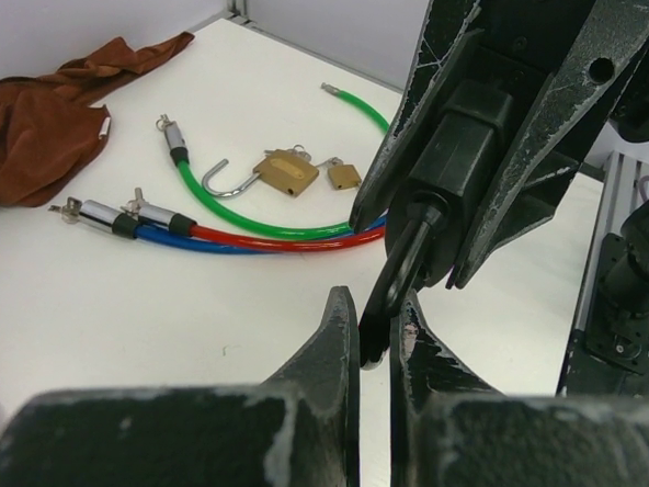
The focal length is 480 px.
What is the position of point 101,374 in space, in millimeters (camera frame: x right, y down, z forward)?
(-193, 115, 444)

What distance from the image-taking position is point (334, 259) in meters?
0.541

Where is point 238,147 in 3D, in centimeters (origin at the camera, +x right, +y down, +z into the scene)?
(-11.1, -12.7, 64.3)

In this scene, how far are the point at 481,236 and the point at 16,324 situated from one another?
470 mm

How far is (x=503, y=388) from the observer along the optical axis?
45.7cm

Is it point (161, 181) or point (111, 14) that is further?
point (111, 14)

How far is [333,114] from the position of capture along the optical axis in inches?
27.84

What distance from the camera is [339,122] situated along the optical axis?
2.282 ft

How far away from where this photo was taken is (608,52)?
135 mm

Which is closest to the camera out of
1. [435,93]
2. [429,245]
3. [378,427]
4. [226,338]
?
[378,427]

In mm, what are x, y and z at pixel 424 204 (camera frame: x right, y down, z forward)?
(29, -11, 132)

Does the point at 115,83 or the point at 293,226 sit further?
the point at 115,83

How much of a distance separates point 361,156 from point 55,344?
41.0 cm

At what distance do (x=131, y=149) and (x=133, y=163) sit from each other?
2.6 centimetres

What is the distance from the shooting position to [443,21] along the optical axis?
0.154 m

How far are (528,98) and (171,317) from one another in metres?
0.409

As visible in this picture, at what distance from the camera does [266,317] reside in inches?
19.26

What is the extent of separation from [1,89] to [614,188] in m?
0.824

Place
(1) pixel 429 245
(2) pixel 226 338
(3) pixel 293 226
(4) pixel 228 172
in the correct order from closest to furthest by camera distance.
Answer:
(1) pixel 429 245, (2) pixel 226 338, (3) pixel 293 226, (4) pixel 228 172

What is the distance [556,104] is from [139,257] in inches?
18.48

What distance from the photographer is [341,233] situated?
55.6cm

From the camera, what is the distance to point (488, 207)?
13.6cm

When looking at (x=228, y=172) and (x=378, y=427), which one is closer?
(x=378, y=427)
